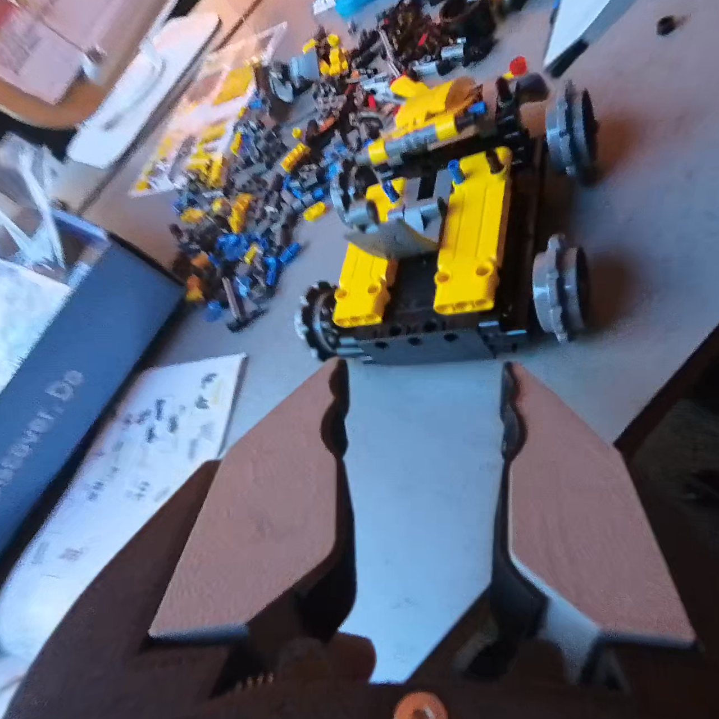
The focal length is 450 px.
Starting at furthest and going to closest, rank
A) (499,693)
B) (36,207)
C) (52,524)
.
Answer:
(36,207) > (52,524) > (499,693)

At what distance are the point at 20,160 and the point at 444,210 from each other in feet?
1.172

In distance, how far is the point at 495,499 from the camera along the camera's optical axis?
16.3cm

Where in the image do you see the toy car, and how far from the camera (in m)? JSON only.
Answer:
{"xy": [447, 241], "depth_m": 0.183}

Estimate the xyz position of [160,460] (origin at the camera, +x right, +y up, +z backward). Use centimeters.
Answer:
(-11.4, -6.3, -28.4)

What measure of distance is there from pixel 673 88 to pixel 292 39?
36.9 centimetres

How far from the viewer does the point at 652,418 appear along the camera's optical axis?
154mm

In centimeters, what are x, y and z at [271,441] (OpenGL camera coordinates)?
(-1.8, -1.8, -9.9)

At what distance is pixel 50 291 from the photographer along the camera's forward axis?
371mm

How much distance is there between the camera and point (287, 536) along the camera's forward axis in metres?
0.076

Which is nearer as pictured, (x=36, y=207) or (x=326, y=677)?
(x=326, y=677)

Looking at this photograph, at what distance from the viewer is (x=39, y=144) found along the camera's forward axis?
1.291 ft

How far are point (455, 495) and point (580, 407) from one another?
0.059 m

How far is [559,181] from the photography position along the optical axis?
215mm

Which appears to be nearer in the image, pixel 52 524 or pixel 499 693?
pixel 499 693

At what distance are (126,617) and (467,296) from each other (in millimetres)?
136

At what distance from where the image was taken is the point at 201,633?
0.062m

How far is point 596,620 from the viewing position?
0.055m
